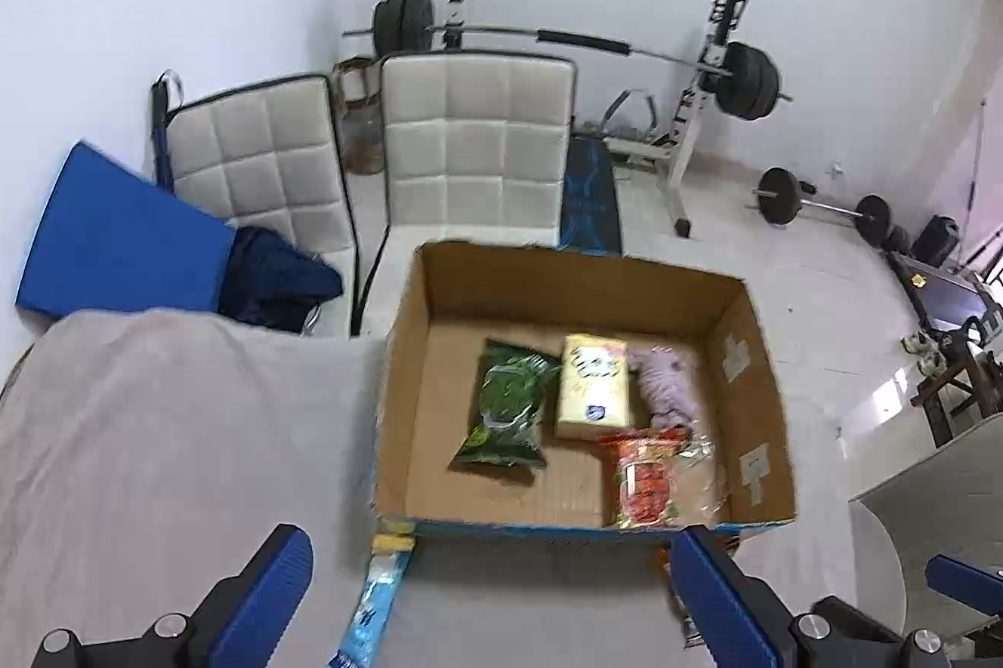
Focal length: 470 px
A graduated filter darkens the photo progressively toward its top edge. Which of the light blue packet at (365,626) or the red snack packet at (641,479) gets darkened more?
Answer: The red snack packet.
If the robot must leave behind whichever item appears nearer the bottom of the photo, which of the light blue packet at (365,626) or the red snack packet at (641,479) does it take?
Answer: The red snack packet.
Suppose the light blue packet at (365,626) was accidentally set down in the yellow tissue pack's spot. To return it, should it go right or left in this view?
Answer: Left.
